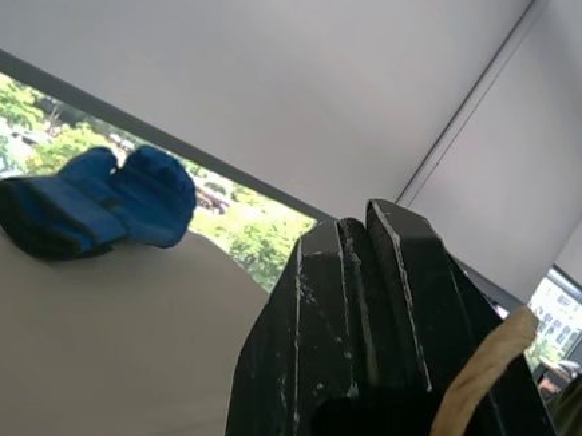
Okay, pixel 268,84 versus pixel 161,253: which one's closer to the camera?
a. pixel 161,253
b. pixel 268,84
a.
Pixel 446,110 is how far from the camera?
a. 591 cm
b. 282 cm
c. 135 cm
c.
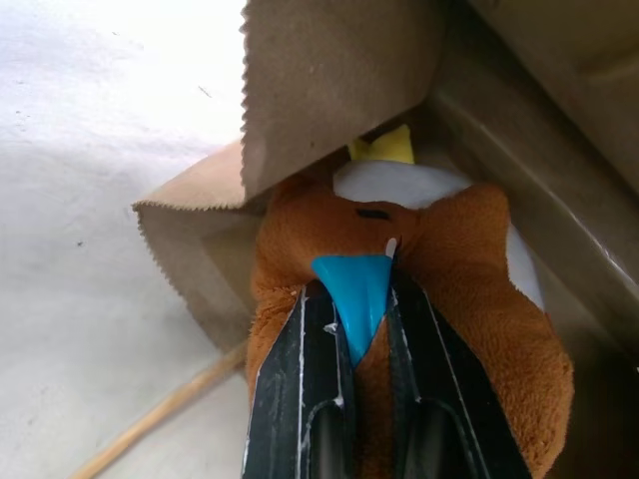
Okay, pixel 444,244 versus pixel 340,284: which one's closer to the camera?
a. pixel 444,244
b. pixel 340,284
b.
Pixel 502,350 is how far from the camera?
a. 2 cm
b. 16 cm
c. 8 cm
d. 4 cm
c.
